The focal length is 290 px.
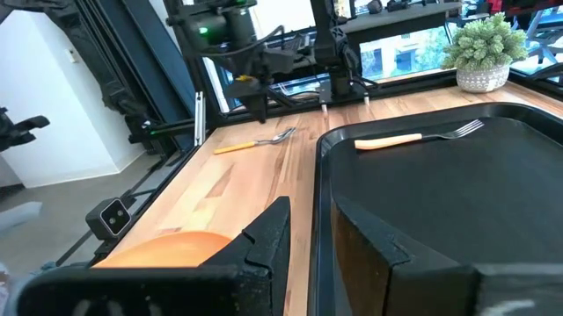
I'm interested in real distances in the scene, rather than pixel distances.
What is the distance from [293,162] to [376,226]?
45.3 cm

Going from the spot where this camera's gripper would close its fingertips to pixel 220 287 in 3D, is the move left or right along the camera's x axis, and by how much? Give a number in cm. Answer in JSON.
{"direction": "left", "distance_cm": 1.9}

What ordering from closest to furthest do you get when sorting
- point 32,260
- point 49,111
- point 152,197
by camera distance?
point 152,197, point 32,260, point 49,111

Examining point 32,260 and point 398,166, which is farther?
point 32,260

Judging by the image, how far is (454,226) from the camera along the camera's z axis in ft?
1.006

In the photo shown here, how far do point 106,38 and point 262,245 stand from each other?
3.061 metres

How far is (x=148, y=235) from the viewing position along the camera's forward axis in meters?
0.423

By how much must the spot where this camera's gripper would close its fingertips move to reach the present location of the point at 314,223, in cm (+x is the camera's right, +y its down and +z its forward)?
(2.3, 5.9, 23.6)

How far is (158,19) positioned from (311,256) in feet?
10.531

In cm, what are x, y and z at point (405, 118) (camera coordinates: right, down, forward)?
(22.2, -7.5, 53.7)

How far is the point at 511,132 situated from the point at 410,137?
14.8 centimetres

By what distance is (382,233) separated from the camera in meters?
0.075

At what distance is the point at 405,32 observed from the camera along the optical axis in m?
1.101

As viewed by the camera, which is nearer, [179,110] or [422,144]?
[422,144]

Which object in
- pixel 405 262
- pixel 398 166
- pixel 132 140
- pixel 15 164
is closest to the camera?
pixel 405 262

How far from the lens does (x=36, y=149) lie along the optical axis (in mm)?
2891

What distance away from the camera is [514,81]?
624 mm

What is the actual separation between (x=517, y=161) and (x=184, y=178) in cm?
55.0

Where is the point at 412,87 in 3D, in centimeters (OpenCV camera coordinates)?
(31.6, -18.1, 71.9)

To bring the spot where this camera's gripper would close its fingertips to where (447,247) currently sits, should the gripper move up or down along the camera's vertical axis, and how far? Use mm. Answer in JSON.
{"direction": "down", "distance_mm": 71}

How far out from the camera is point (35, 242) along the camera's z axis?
2178 mm

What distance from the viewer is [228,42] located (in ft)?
1.530

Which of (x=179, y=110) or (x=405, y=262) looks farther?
(x=179, y=110)

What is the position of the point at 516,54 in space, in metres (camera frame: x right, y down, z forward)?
(0.452, -0.205, 0.556)

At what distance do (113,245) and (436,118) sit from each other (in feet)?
1.897

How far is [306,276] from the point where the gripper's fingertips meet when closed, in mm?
216

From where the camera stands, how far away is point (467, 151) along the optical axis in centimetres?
42.9
